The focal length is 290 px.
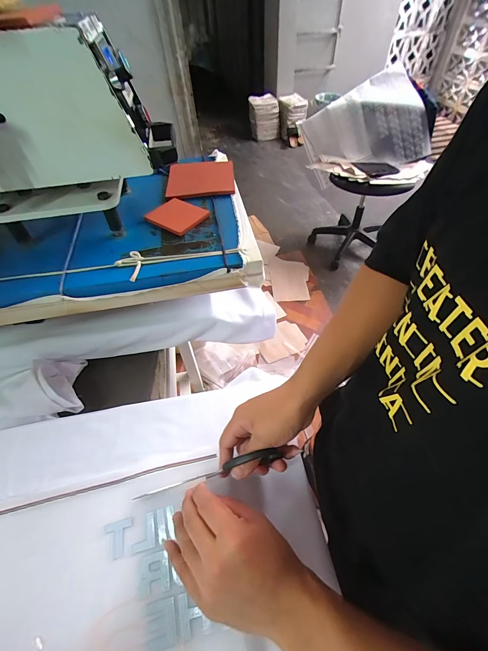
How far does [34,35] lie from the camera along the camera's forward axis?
31.9 centimetres

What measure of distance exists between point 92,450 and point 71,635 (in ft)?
0.575

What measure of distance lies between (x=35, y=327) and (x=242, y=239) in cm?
39.8

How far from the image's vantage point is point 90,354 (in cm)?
55.2

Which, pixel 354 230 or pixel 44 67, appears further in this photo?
pixel 354 230

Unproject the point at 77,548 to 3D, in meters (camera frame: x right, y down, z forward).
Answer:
(-0.189, 0.253, 0.332)

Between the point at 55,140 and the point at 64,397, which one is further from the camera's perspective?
the point at 64,397

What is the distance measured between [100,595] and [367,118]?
2.134 m

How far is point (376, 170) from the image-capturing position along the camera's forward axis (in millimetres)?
1625

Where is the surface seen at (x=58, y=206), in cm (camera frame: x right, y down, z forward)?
(-28.4, -18.3, 44.8)

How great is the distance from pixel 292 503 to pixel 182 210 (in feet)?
1.609

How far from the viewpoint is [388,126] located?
1.638 metres

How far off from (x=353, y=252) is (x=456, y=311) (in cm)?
192.3

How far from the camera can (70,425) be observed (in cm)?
40.9

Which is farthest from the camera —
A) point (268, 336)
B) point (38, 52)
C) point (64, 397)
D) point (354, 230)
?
point (354, 230)

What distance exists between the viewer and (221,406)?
0.434 metres

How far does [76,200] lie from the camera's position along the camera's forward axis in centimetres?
45.4

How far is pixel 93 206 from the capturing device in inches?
17.67

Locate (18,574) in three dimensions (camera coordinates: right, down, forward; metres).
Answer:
(-0.247, 0.272, 0.320)

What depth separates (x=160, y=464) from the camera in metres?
0.375

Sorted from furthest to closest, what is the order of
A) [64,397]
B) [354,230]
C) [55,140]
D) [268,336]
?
[354,230] → [268,336] → [64,397] → [55,140]

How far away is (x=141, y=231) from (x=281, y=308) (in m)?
1.244

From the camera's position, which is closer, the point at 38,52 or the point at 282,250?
the point at 38,52
